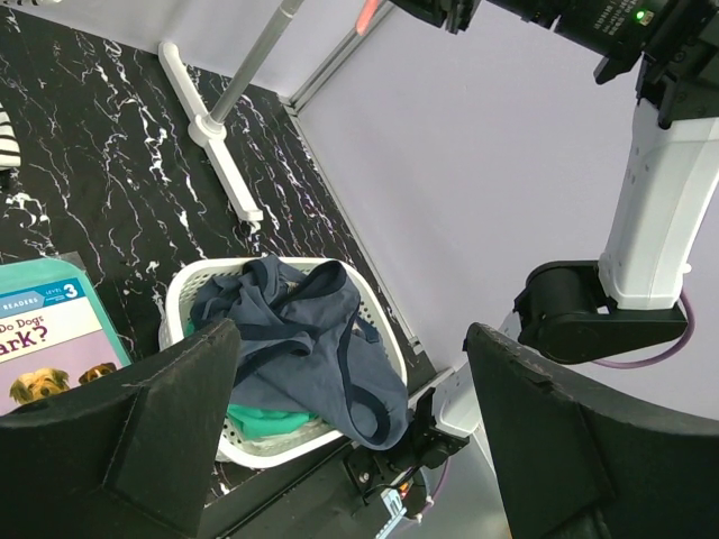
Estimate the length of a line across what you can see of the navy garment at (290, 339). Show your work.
Actual size ≈ 22.0 cm
Edge pixels: (252, 261), (334, 427)
Size in pixels = sqrt((334 - 252)^2 + (427 - 261)^2) = 185 px
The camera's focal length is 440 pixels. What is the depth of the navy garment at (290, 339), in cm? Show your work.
Distance = focal length * actual size / size in pixels = 440 * 22.0 / 185 = 52.3 cm
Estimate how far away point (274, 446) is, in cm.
49.1
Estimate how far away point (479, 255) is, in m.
0.89
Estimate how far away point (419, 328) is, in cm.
98.9
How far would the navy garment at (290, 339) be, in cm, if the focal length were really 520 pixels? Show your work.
Distance = focal length * actual size / size in pixels = 520 * 22.0 / 185 = 61.8 cm
